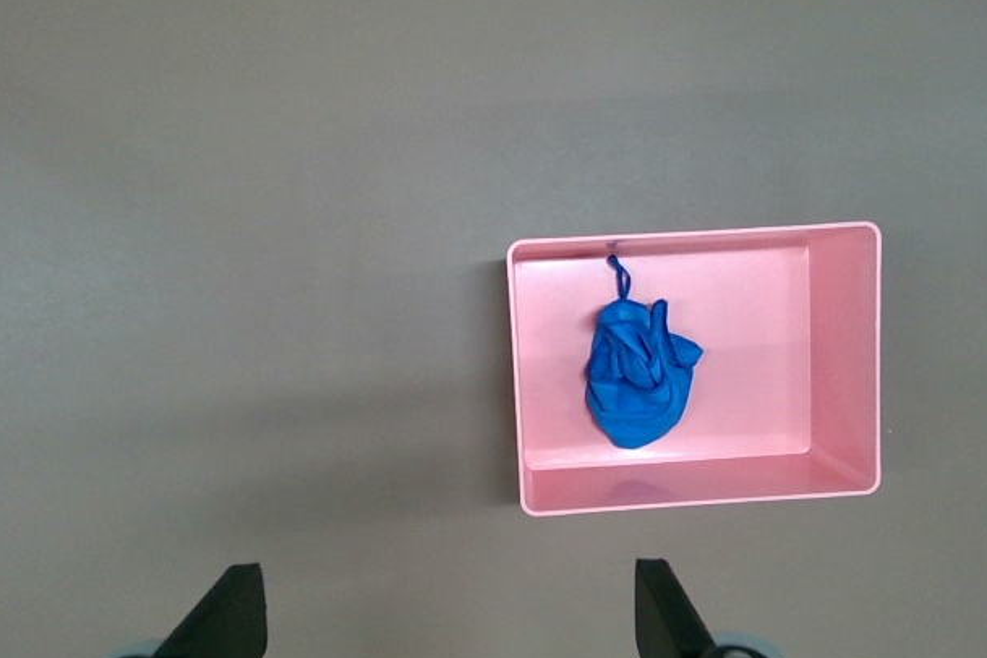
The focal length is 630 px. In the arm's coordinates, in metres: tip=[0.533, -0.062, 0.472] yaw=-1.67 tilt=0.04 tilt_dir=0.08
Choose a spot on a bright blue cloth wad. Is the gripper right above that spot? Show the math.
Bright blue cloth wad: at (640, 365)
Where the gripper would land: (480, 367)
Offset right in the picture: about 0.150 m
Offset up in the picture: about 0.004 m
Picture right, in the arm's axes = (cos(yaw), sin(yaw)) = (cos(-1.67), sin(-1.67)) = (-0.099, -0.995)
Picture up, in the arm's axes = (-sin(yaw), cos(yaw)) = (0.995, -0.099)
Move = offset right * picture right + offset up * picture up = 0.150 * (-0.099, -0.995) + 0.004 * (0.995, -0.099) = (-0.011, -0.150) m
Target = tip + move = (0.533, -0.062) + (-0.011, -0.150) = (0.522, -0.212) m
Length of the move = sqrt((-0.011)^2 + (-0.150)^2) = 0.150 m
Lined up (within 0.02 m)? 0.150 >= 0.02, so no
